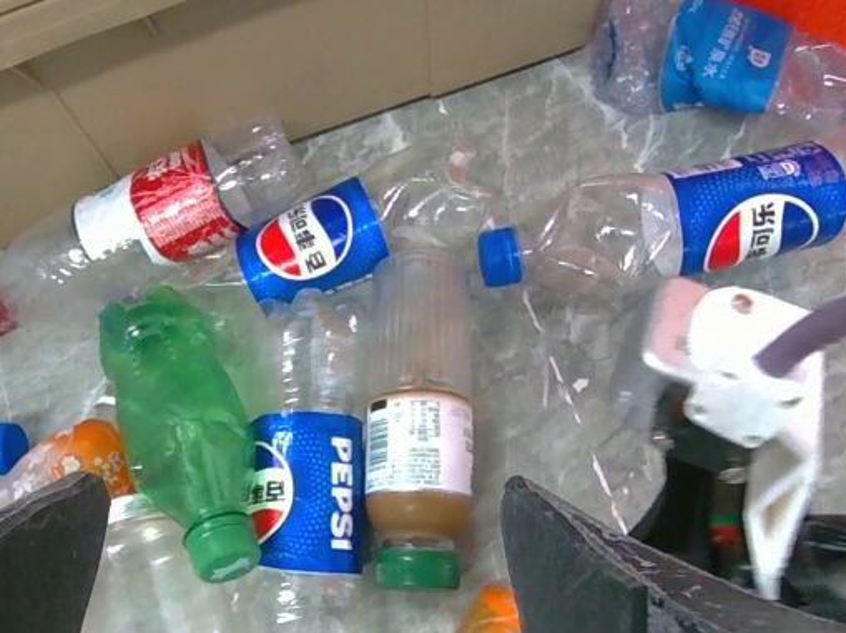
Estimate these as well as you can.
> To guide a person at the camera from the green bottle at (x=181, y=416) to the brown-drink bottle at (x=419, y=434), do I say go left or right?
right
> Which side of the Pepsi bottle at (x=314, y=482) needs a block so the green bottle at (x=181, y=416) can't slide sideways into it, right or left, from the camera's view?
left
